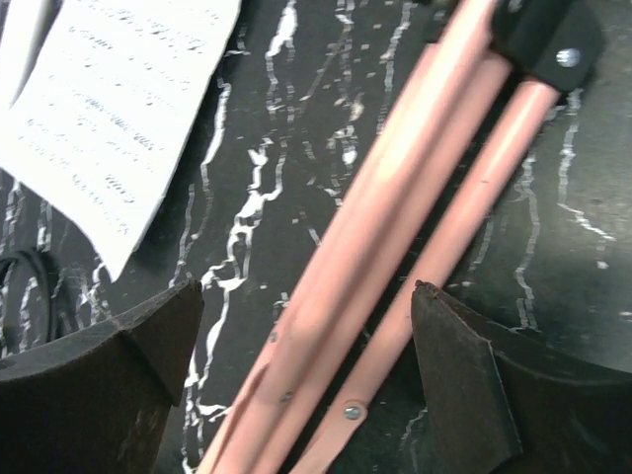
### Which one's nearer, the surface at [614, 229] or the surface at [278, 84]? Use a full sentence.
Looking at the surface at [614, 229] and the surface at [278, 84], the camera sits closer to the surface at [614, 229].

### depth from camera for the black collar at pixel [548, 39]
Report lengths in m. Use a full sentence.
The distance from the camera to the black collar at pixel [548, 39] is 0.136 m.

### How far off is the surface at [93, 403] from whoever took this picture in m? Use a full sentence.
In this image, the depth of the surface at [93, 403] is roughly 0.081 m.

